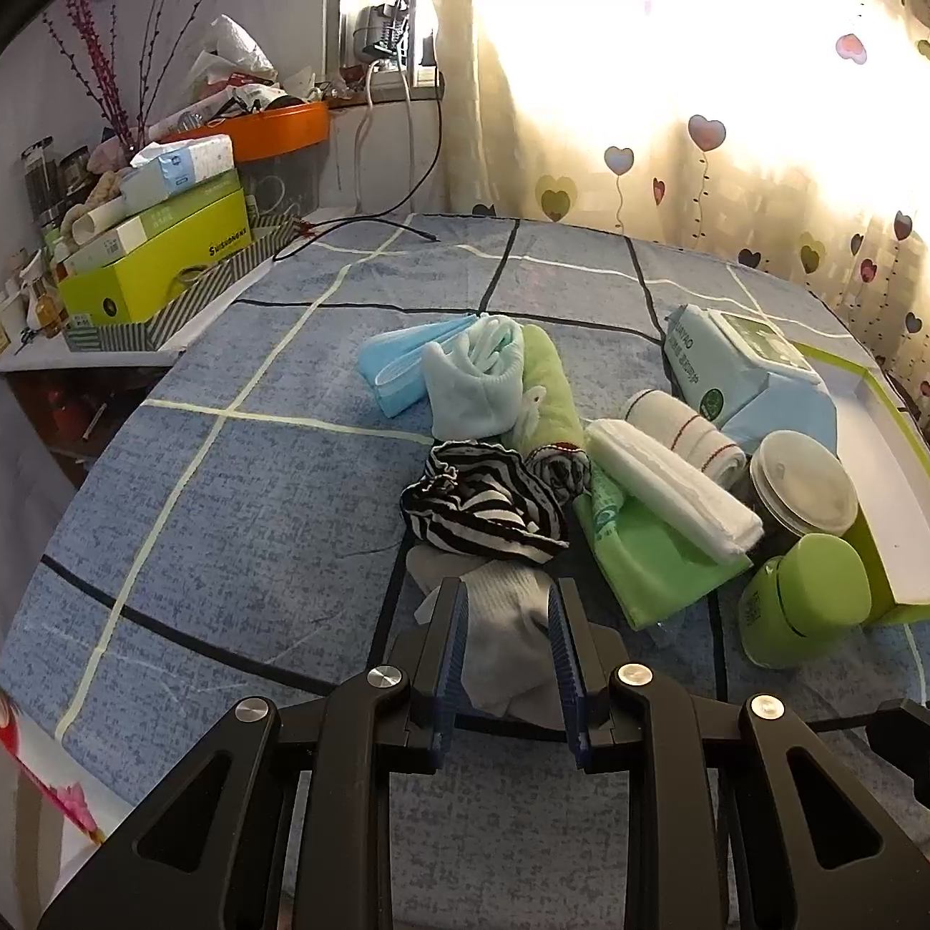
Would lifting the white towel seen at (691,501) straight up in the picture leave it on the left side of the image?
No.

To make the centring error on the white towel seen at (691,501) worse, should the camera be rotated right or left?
Left.

